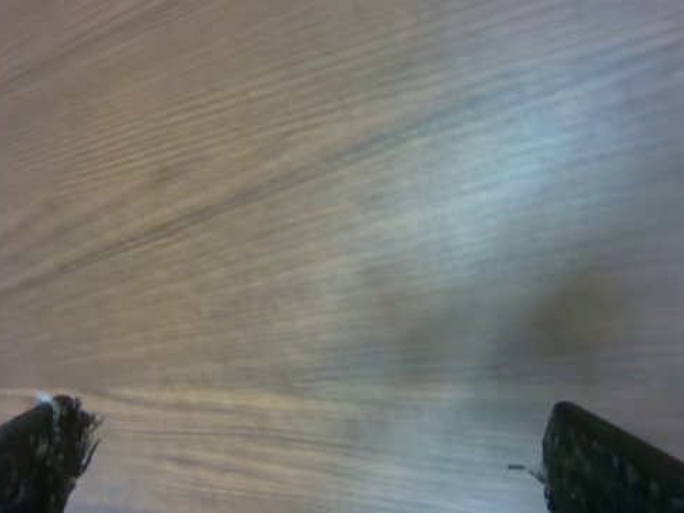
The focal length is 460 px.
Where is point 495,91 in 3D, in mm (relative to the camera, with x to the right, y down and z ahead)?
(60, -65, 185)

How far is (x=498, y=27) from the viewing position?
0.602ft

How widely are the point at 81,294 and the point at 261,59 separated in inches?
7.03

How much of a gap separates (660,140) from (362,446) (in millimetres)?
169

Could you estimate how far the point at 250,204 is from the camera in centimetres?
22.9

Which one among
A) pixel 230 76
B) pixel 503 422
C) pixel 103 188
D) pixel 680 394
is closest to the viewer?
pixel 680 394

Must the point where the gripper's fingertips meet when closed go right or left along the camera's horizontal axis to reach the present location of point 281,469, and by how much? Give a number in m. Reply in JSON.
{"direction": "left", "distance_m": 0.026}

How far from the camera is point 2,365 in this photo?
0.310m

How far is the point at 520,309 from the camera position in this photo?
0.603 feet

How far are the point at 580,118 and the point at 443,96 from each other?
0.052 meters

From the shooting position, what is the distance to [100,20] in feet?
0.870

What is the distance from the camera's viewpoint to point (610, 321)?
0.172 meters

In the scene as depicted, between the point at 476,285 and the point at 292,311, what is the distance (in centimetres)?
8.6

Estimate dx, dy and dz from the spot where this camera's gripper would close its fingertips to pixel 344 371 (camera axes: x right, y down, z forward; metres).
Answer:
(0.005, 0.018, 0.118)

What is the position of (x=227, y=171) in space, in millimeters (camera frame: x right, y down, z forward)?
(-59, -43, 234)

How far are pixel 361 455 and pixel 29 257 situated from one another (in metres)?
0.249

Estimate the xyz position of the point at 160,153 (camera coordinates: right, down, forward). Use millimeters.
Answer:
(-100, -57, 250)

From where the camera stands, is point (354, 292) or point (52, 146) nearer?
point (354, 292)

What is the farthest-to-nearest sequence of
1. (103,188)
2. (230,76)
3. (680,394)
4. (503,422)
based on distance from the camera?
1. (103,188)
2. (230,76)
3. (503,422)
4. (680,394)

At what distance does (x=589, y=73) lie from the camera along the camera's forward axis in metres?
0.172

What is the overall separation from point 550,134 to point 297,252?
11.8 centimetres

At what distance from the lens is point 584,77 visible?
0.567 feet

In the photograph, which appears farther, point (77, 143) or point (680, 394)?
point (77, 143)

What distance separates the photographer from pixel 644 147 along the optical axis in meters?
0.167

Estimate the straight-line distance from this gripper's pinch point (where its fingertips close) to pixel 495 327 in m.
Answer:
0.114

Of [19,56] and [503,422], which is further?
[19,56]

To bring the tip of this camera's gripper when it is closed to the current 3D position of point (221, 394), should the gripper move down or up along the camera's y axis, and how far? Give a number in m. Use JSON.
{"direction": "down", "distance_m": 0.038}
